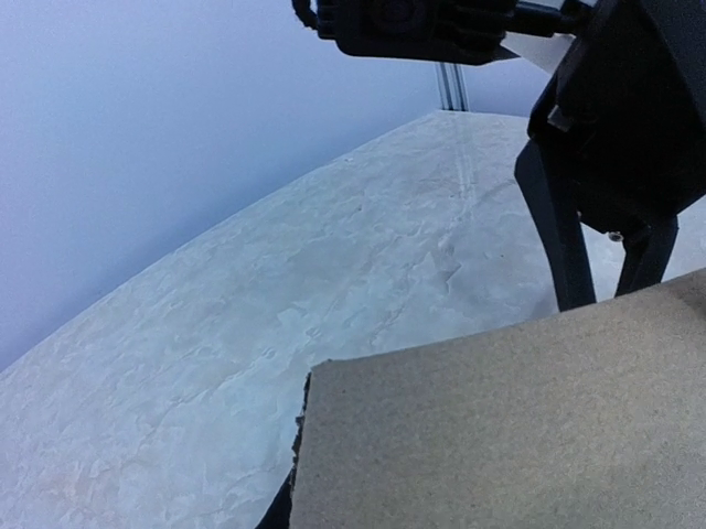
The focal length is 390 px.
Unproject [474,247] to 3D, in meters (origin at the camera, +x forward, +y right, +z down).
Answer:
(0.250, 0.080, -0.012)

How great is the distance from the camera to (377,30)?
9.5 centimetres

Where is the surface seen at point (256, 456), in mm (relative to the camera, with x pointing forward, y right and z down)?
(162, -45, 89)

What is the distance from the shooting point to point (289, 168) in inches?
18.06

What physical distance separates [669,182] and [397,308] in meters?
0.156

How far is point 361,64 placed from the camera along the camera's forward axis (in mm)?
473

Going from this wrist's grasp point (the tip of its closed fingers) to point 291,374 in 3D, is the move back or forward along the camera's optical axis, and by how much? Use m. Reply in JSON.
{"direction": "forward", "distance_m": 0.106}

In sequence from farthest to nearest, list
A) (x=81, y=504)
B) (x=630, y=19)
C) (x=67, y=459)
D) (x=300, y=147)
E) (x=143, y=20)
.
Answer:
1. (x=300, y=147)
2. (x=143, y=20)
3. (x=67, y=459)
4. (x=81, y=504)
5. (x=630, y=19)

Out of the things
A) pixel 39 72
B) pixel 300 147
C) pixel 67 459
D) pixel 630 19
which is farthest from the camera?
pixel 300 147

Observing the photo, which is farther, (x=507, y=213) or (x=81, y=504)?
(x=507, y=213)

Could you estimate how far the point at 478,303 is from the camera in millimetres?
208

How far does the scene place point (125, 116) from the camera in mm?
318

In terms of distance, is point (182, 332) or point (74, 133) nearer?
point (182, 332)

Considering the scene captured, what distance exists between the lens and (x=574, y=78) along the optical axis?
9.5 cm

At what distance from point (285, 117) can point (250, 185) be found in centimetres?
9.0

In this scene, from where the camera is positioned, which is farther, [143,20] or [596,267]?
[143,20]

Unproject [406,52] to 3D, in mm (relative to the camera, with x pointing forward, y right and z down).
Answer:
(102, 15, -62)

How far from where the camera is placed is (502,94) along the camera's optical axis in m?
0.534

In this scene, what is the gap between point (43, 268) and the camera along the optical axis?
303 mm

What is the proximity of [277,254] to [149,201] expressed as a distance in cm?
16.9

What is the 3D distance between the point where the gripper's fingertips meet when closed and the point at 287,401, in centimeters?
9.9

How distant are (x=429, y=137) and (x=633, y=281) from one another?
0.387 m

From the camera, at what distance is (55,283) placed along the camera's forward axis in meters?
0.315

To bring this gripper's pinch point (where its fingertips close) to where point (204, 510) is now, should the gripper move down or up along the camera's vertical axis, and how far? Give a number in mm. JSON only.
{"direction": "down", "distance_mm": 59}

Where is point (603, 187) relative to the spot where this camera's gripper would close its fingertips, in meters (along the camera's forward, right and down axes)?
(0.017, 0.083, -0.077)

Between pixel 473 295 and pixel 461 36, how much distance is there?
0.148 m

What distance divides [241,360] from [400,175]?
241 mm
